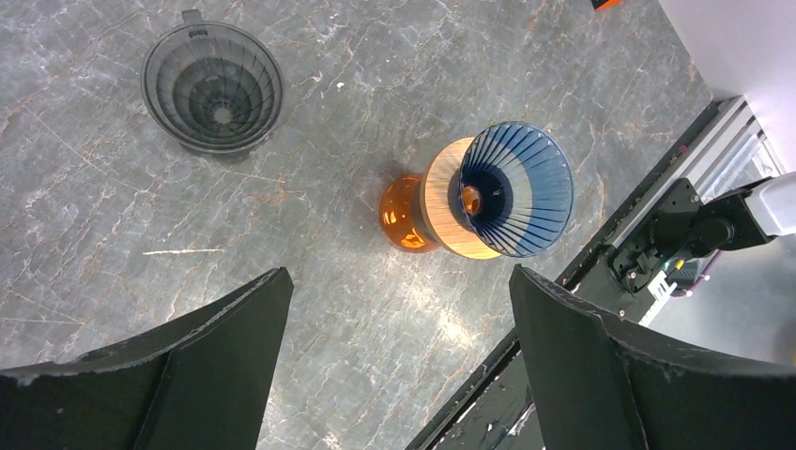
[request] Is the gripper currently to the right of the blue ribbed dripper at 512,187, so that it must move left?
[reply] no
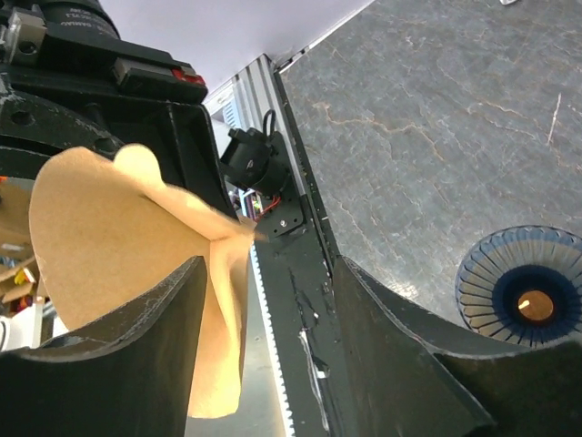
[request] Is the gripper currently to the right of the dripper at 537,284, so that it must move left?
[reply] no
